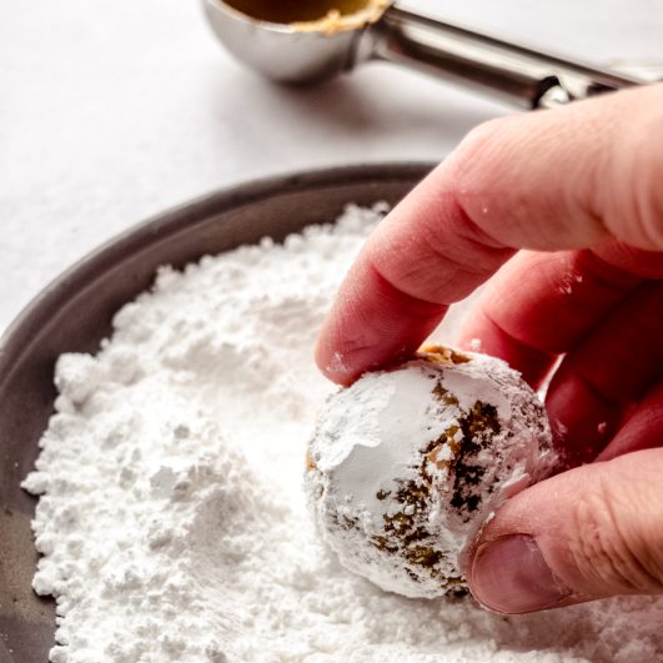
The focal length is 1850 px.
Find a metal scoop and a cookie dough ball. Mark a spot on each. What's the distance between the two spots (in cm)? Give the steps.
Metal scoop: pixel (355, 16), depth ≈ 39.9 cm
Cookie dough ball: pixel (423, 467), depth ≈ 29.4 cm
Offset in the image plane ≈ 10.0 cm
Depth offset = 39.9 - 29.4 = 10.5 cm
Total distance = √(offset in the image plane² + depth offset²) = √(10.0² + 10.5²) = 14.5 cm
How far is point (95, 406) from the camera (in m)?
0.326
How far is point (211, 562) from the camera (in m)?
0.305
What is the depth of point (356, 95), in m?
0.422
